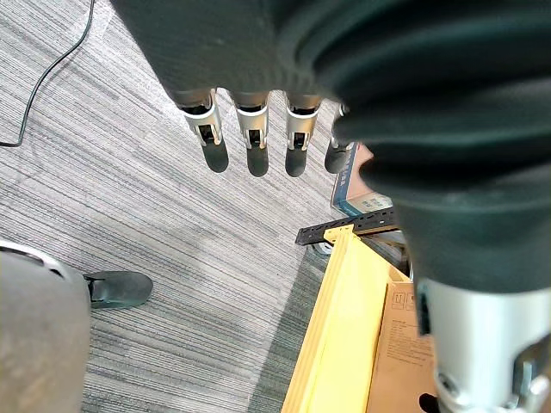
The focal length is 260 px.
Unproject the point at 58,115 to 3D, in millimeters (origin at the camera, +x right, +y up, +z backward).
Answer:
(-426, 186, -491)

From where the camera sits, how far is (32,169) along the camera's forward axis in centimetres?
45.7

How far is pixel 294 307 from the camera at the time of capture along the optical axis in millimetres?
677

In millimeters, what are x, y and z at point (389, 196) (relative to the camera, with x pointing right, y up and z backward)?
(24, 4, -59)

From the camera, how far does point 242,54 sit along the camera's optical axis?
0.067 m

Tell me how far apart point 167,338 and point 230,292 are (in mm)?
152

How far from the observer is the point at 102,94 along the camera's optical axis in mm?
538

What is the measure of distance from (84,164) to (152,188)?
0.406 ft

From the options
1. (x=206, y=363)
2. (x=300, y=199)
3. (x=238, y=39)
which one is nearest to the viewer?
(x=238, y=39)

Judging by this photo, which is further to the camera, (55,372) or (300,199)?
(300,199)

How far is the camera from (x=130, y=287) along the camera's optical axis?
0.483m

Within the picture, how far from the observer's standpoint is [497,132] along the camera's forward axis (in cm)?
4.1

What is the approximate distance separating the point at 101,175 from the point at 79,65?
9.14 inches

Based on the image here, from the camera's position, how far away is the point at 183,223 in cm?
57.4

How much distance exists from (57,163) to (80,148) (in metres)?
0.048

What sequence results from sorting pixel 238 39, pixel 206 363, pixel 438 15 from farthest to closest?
pixel 206 363, pixel 238 39, pixel 438 15

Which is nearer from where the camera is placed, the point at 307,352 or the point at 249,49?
the point at 249,49

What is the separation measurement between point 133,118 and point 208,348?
520mm

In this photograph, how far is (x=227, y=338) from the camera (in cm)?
57.7

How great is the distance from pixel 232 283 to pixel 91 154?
1.280 ft

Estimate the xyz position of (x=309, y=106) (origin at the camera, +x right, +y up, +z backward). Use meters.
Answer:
(0.013, 0.053, -0.128)

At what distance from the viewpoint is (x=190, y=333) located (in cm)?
54.2

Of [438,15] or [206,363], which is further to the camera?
[206,363]
